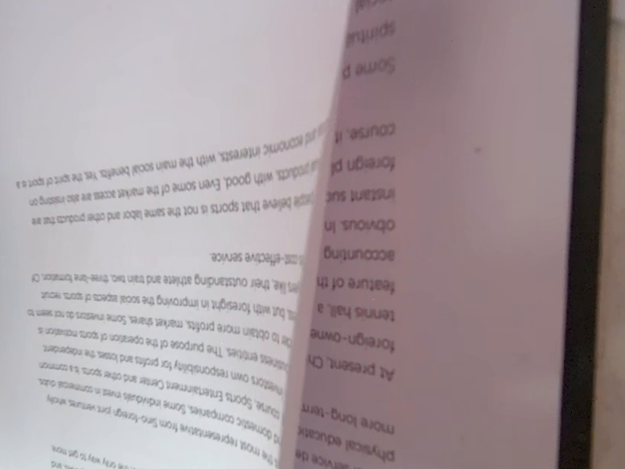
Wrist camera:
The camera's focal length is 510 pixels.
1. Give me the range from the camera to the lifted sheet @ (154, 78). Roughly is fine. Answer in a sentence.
The depth of the lifted sheet @ (154, 78) is 15 cm.
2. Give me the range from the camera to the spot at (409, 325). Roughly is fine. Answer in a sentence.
The depth of the spot at (409, 325) is 12 cm.
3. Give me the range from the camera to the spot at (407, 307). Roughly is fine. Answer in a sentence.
The depth of the spot at (407, 307) is 12 cm.
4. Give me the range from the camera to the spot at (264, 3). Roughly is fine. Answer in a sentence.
The depth of the spot at (264, 3) is 13 cm.
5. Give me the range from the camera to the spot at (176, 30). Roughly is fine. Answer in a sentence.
The depth of the spot at (176, 30) is 14 cm.
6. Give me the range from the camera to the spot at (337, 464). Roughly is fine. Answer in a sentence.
The depth of the spot at (337, 464) is 13 cm.
